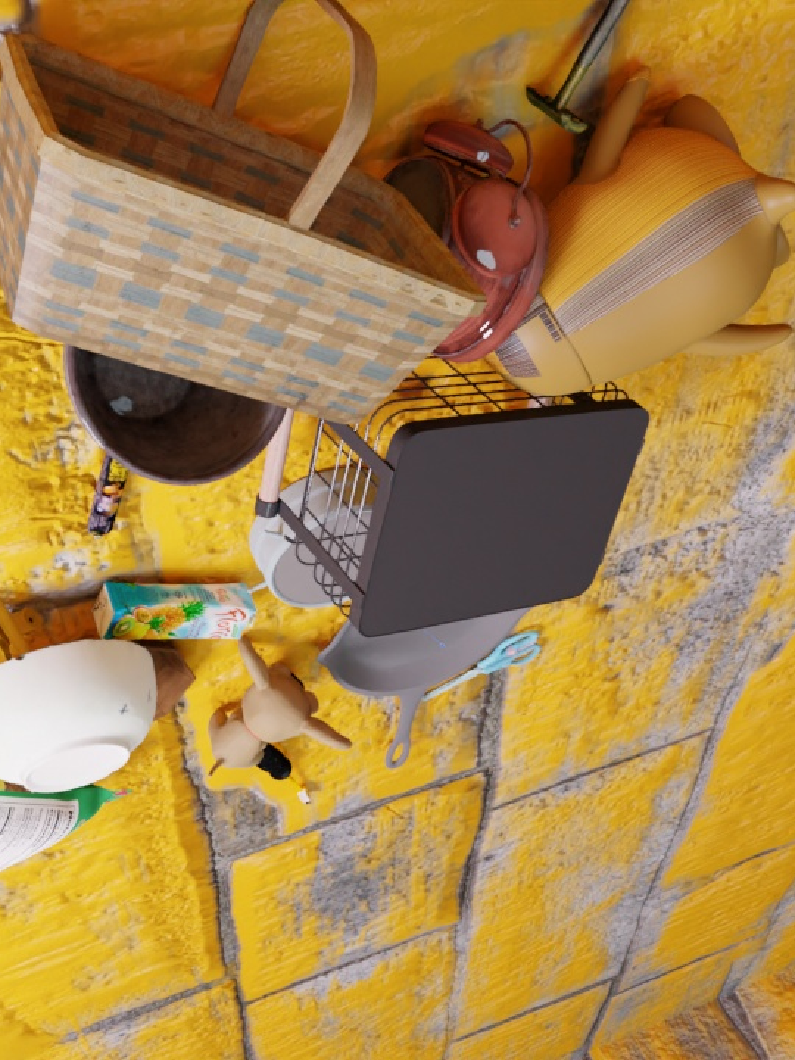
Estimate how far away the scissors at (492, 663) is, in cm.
135.5
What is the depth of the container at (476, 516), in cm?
95.0
